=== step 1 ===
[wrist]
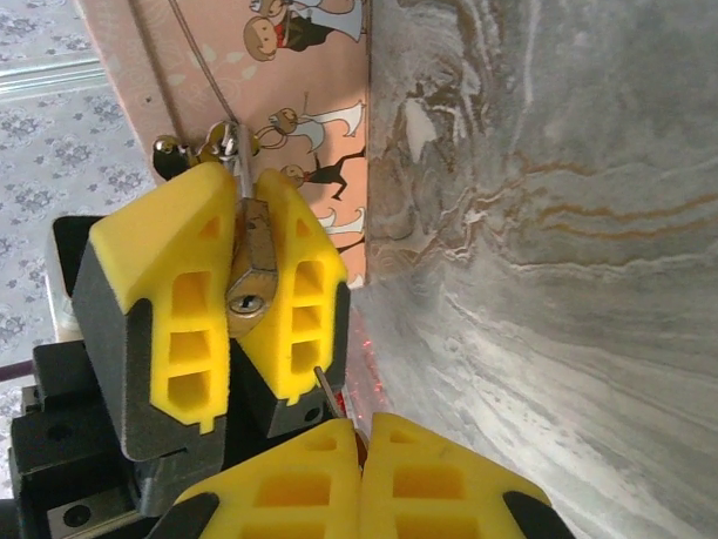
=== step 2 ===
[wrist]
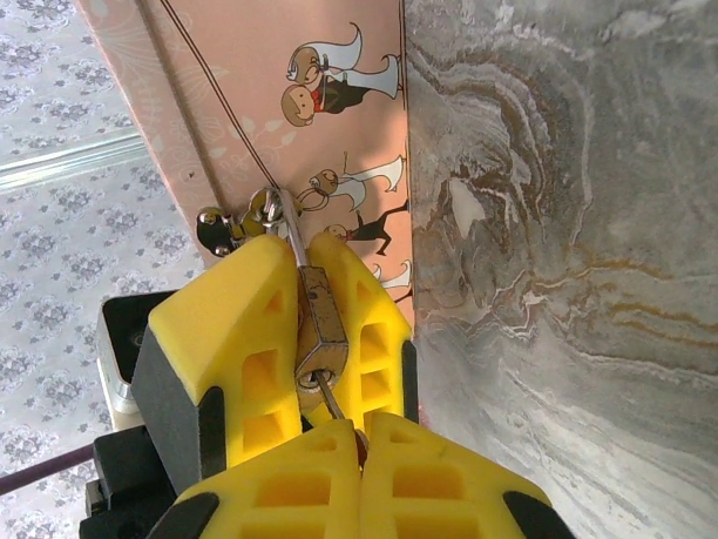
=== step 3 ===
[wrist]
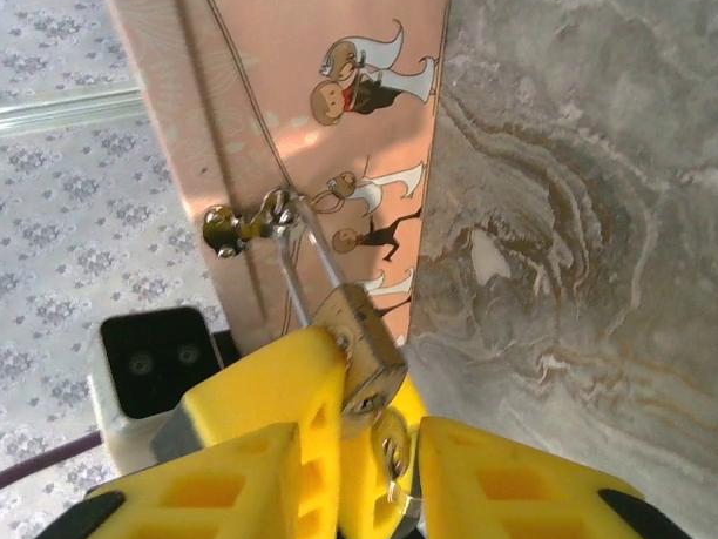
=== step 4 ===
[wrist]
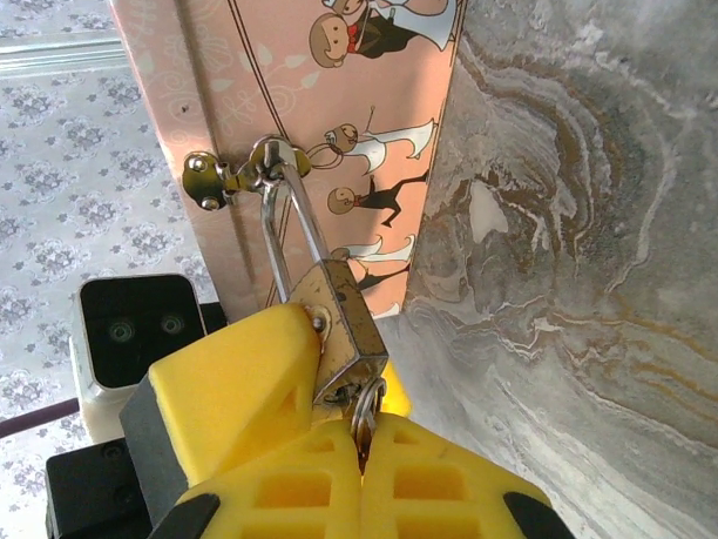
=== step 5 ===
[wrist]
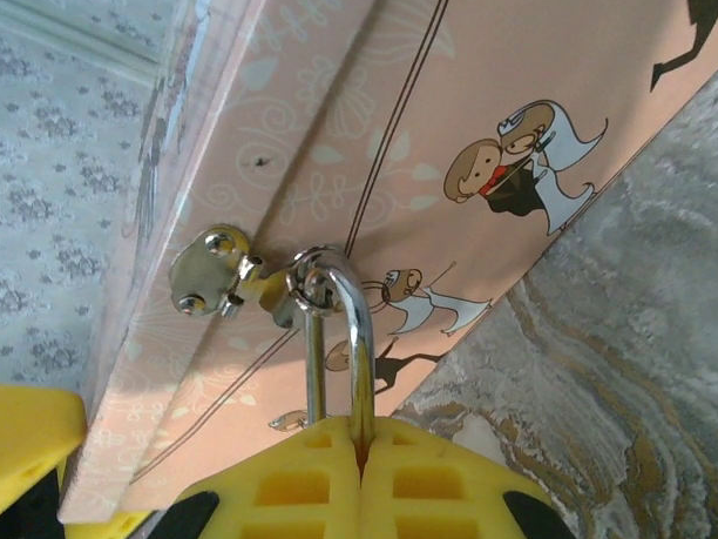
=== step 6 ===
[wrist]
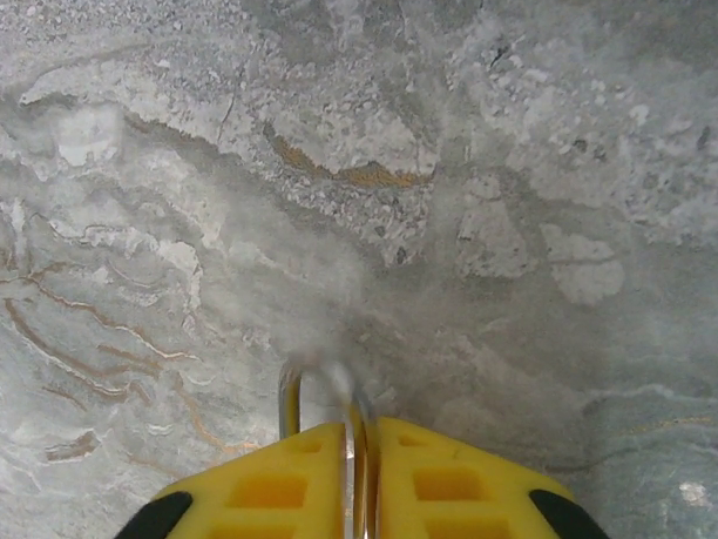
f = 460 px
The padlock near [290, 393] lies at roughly 0.11 m from the camera.
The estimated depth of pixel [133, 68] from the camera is 0.11 m.
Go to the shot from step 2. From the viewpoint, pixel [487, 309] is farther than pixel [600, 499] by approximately 0.03 m.
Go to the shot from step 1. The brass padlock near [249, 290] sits 0.12 m from the camera.
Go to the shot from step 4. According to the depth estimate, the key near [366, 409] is 0.09 m from the camera.
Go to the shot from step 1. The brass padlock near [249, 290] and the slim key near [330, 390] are 0.04 m apart.
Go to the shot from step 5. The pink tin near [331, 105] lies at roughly 0.07 m from the camera.
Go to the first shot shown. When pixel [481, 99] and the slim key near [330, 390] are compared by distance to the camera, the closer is pixel [481, 99].
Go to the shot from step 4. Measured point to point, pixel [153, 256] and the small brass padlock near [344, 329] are 0.64 m apart.
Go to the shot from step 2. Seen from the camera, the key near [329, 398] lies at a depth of 0.12 m.
